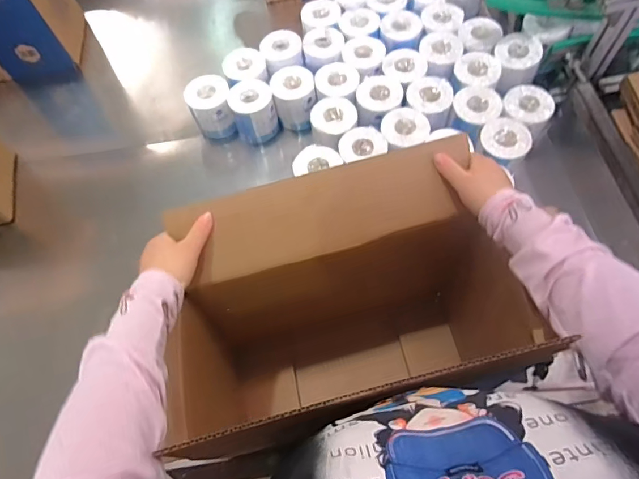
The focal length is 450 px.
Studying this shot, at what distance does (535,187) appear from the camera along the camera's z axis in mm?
1120

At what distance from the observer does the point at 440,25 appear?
1064mm

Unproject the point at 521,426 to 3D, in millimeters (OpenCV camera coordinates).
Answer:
(135, 125, 299)

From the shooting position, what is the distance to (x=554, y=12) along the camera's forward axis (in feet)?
3.317

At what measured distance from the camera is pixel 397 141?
0.919 meters

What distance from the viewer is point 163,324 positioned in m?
0.460

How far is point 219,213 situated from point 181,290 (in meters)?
0.116

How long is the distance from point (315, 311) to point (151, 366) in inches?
17.74

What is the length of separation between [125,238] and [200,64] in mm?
866

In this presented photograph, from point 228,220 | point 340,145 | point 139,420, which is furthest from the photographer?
point 340,145

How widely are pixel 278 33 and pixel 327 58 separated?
13.7 cm

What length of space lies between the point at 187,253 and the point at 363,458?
0.322m

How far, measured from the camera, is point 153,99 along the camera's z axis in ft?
5.928

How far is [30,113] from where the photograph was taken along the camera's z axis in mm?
1347

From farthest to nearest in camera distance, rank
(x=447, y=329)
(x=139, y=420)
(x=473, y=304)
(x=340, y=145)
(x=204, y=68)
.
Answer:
(x=204, y=68) → (x=340, y=145) → (x=447, y=329) → (x=473, y=304) → (x=139, y=420)

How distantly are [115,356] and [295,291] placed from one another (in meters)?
0.459

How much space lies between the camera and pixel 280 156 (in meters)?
1.210

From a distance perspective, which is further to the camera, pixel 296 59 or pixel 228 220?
pixel 296 59

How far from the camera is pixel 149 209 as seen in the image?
124.5 centimetres

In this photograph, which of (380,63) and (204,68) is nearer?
(380,63)

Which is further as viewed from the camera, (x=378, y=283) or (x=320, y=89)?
(x=320, y=89)

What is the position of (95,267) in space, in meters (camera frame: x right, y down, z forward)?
(-0.607, 0.076, 1.207)

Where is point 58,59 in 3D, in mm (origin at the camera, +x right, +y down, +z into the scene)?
(-705, -487, 1203)
